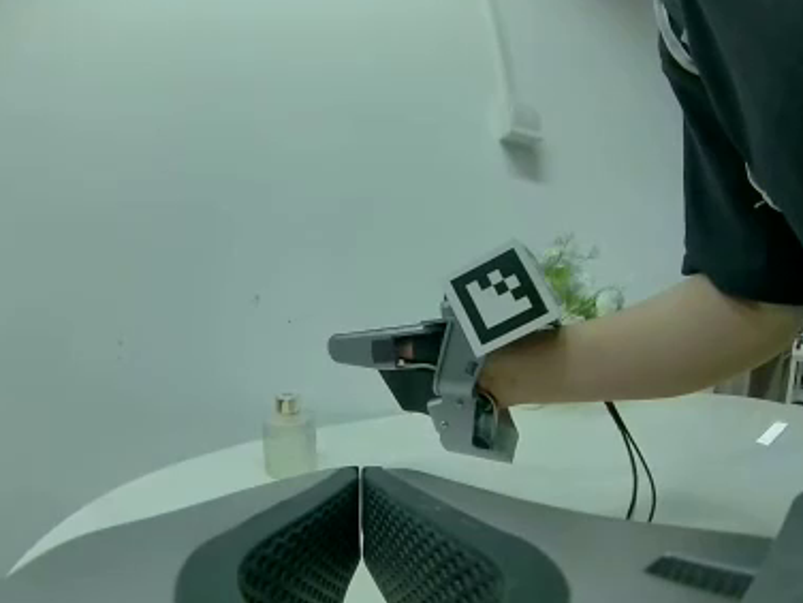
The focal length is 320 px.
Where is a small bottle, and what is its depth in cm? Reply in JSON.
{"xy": [287, 437], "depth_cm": 37.1}
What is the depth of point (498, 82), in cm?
61.5
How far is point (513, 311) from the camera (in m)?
0.205
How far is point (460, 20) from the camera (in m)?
0.599
